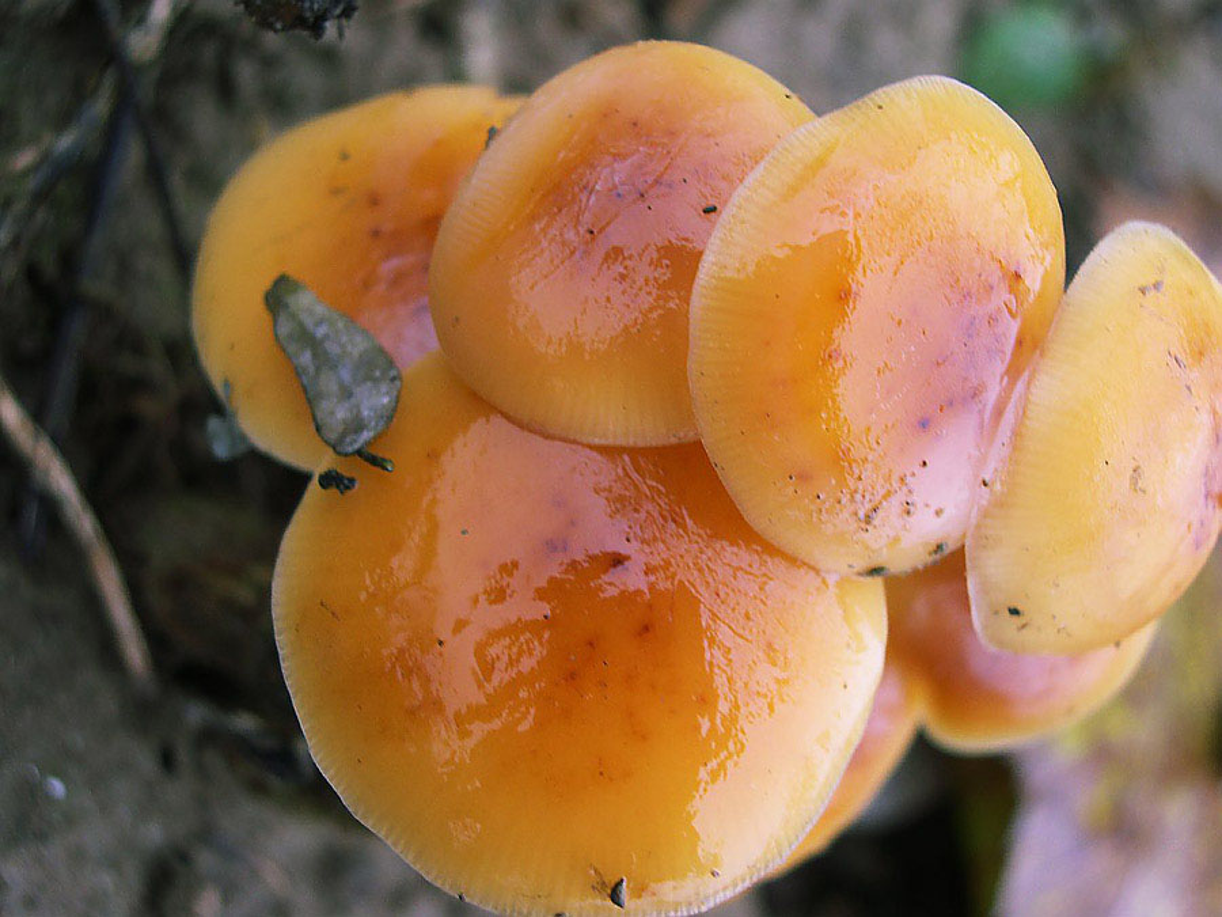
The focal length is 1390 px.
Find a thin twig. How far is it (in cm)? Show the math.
Pixel: (75, 314)
Opposite edges: (26, 550), (124, 94)
Span in the image = √((124 - 26)² + (550 - 94)²) = 466 px
True span ≈ 4.1 cm
Distance = focal length · true span / span in the image = 1390 · 4.1 / 466 = 12.2 cm
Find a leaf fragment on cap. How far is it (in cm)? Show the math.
Pixel: (334, 367)
Opposite edges: (280, 276), (376, 435)
Span in the image = √((376 - 280)² + (435 - 276)²) = 186 px
True span ≈ 1.3 cm
Distance = focal length · true span / span in the image = 1390 · 1.3 / 186 = 9.7 cm
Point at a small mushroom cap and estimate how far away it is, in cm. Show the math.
Pixel: (872, 322)
Opposite edges: (803, 559), (949, 82)
Span in the image = √((949 - 803)² + (559 - 82)²) = 499 px
True span ≈ 3.1 cm
Distance = focal length · true span / span in the image = 1390 · 3.1 / 499 = 8.6 cm
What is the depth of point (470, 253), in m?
0.09
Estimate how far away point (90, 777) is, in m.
0.11
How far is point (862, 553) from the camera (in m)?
0.09
